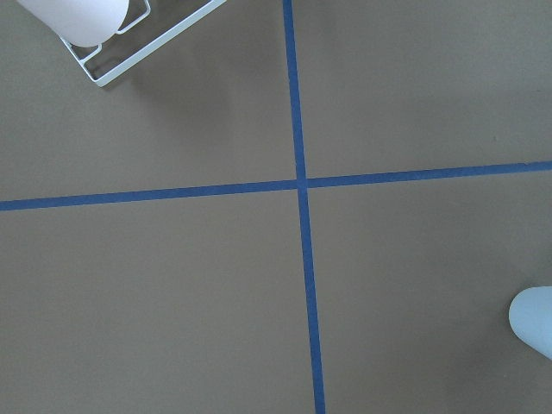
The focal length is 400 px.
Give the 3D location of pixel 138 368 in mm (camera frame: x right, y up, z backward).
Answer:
(-137, -158, -398)

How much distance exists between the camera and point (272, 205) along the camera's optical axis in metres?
0.411

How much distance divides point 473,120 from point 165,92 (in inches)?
12.78

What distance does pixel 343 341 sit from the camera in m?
0.399

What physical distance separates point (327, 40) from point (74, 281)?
36.2cm

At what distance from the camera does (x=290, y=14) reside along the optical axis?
429mm

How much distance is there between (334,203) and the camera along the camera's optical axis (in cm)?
41.1

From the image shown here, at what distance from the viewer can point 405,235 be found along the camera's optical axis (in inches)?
16.08

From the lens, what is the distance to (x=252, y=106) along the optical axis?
0.420 metres

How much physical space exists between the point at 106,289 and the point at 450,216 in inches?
14.05

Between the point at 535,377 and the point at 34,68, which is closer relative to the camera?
the point at 535,377

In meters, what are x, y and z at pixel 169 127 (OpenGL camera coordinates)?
(-0.112, 0.086, -0.419)

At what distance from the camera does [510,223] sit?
40.9cm

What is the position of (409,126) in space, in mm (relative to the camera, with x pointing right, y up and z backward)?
(138, 87, -418)

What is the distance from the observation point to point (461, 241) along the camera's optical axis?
40.7 cm

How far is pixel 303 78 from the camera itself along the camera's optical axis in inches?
16.65

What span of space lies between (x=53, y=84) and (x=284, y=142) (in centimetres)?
25.2

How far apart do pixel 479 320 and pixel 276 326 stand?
20.3 centimetres

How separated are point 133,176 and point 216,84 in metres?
0.129
